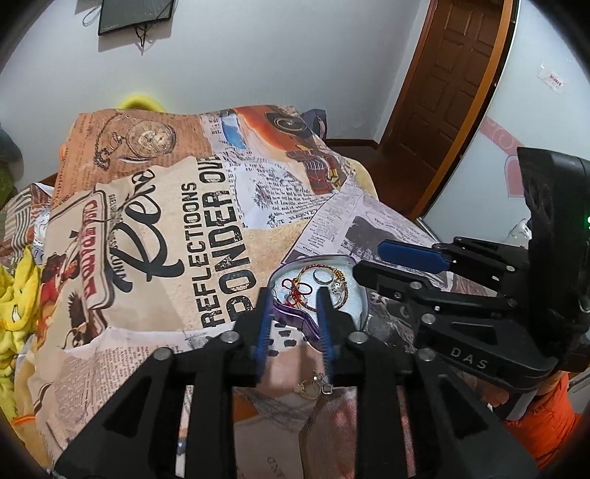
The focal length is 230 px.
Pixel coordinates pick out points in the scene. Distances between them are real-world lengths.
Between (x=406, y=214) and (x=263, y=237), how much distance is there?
1490 mm

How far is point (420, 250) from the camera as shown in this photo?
0.481 ft

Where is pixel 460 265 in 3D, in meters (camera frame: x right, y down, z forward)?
(0.120, 0.020, 0.133)

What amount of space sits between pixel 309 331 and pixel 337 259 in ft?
0.287

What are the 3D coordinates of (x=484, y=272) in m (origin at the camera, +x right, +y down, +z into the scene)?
(0.132, 0.025, 0.116)

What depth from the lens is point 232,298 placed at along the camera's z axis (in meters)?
0.225

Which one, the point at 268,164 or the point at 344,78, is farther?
the point at 344,78

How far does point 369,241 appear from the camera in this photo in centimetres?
30.9

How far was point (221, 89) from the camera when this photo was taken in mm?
1089

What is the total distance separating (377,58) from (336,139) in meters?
0.854

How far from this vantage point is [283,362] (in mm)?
184

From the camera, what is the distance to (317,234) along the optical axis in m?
0.304

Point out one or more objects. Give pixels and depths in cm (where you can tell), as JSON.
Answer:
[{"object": "printed blanket", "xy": [155, 236], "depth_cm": 24.3}, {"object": "red cord bracelet", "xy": [297, 291]}, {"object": "plain ring", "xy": [324, 277]}]

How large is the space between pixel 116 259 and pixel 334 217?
29.4 centimetres

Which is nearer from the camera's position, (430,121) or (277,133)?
(277,133)

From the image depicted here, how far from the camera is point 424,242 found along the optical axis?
33.1cm

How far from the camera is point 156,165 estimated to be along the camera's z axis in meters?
0.363

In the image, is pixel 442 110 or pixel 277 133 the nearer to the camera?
pixel 277 133
